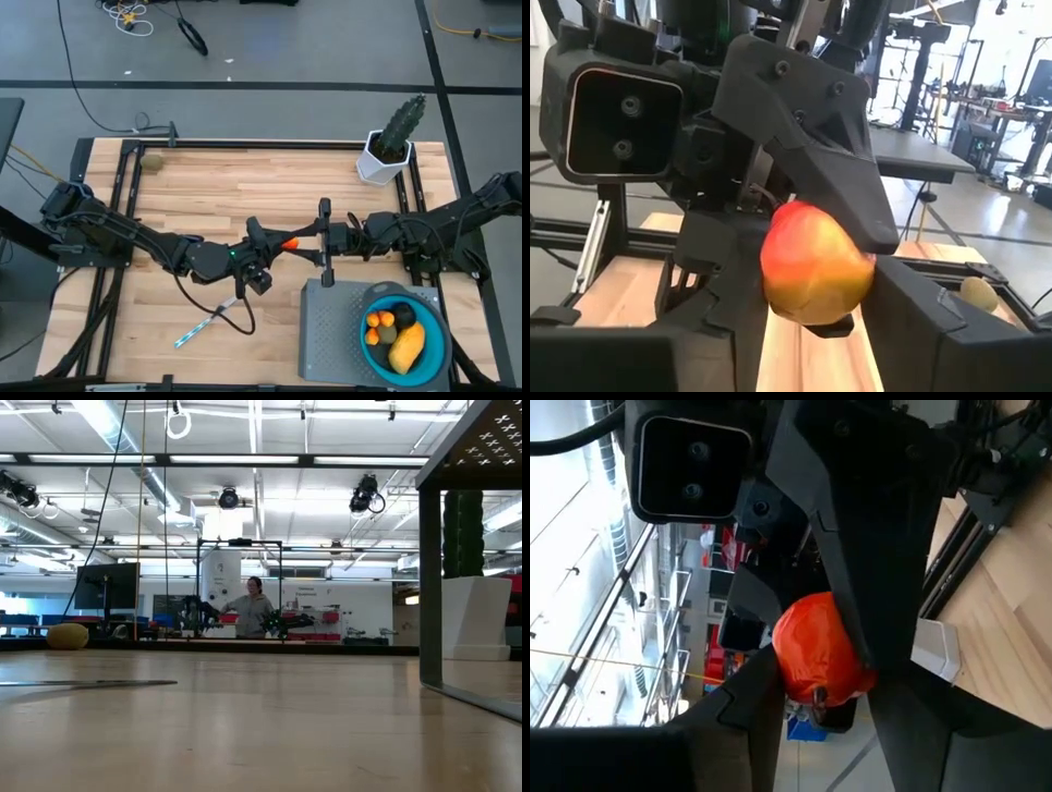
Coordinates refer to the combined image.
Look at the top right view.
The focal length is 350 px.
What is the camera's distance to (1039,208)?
3.715 m

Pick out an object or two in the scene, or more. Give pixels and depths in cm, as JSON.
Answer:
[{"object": "fruit", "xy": [812, 267], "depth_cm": 8.3}]

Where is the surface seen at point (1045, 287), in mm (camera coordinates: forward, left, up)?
(2314, -1681, -606)

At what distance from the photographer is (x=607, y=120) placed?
5.19 inches

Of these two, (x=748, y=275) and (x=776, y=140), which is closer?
(x=748, y=275)

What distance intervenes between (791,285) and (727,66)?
0.078m

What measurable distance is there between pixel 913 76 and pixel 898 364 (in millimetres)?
1420

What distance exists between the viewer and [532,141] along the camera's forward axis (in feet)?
12.387

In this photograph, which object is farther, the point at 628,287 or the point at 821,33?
the point at 628,287

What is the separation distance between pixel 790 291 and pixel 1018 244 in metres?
3.393

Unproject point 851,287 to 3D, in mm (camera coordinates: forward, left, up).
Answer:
(86, -15, -22)

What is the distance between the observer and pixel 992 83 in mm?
4599

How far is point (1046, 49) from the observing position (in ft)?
14.380

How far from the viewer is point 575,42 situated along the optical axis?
130 mm

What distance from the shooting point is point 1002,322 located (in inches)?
2.45

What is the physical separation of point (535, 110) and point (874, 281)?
625.5 cm

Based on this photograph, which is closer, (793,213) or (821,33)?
(793,213)

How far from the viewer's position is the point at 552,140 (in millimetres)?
130
